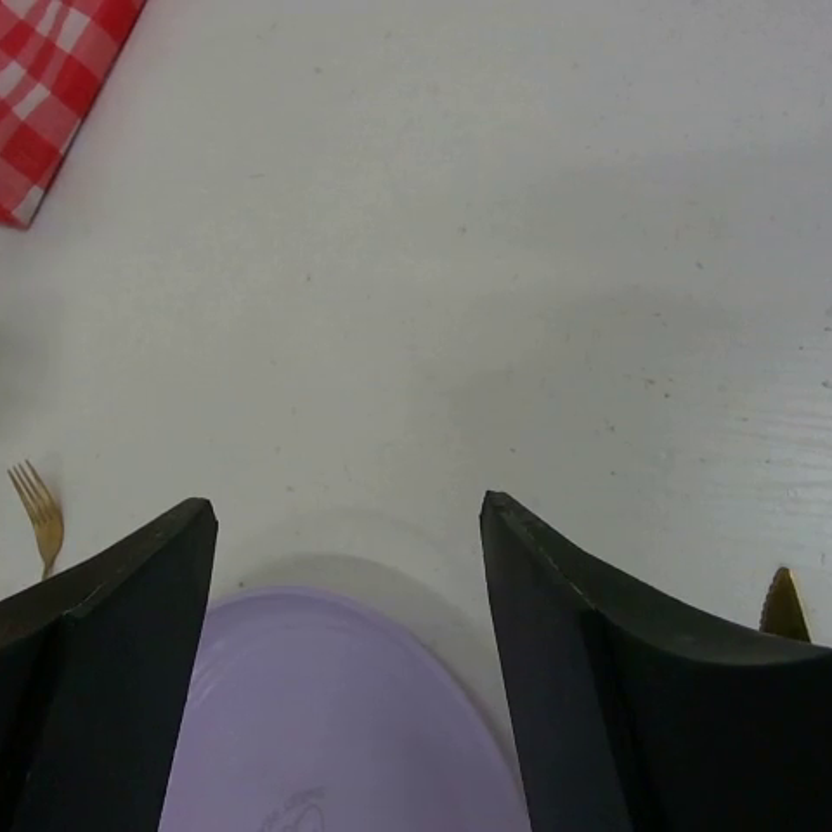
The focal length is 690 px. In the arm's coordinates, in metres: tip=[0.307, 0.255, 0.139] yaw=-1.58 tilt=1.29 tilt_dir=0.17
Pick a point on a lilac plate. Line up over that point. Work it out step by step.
Lilac plate: at (326, 723)
Spot straight below the gripper: (532, 571)
Error right in the image ≈ -0.087 m
Error up in the image ≈ -0.050 m
Image right, in the arm's axes = (cos(yaw), sin(yaw)) = (cos(-1.58), sin(-1.58)) = (-0.009, -1.000)
Image up, in the arm's axes = (-sin(yaw), cos(yaw)) = (1.000, -0.009)
Move = error right × image right + error up × image up = -0.087 × (-0.009, -1.000) + (-0.050) × (1.000, -0.009) = (-0.049, 0.087) m
Goal = tip + move = (0.307, 0.255) + (-0.049, 0.087) = (0.258, 0.342) m
Length of the move = √((-0.049)² + 0.087²) = 0.100 m
Already lined up (within 0.02 m)? 0.100 ≥ 0.02, so no
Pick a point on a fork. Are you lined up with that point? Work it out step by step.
Fork: at (42, 507)
Spot straight below the gripper: (532, 571)
Error right in the image ≈ -0.286 m
Error up in the image ≈ 0.061 m
Image right, in the arm's axes = (cos(yaw), sin(yaw)) = (cos(-1.58), sin(-1.58)) = (-0.009, -1.000)
Image up, in the arm's axes = (-sin(yaw), cos(yaw)) = (1.000, -0.009)
Move = error right × image right + error up × image up = -0.286 × (-0.009, -1.000) + 0.061 × (1.000, -0.009) = (0.064, 0.285) m
Goal = tip + move = (0.307, 0.255) + (0.064, 0.285) = (0.371, 0.540) m
Length of the move = √(0.064² + 0.285²) = 0.292 m
Lined up (within 0.02 m)? 0.292 ≥ 0.02, so no
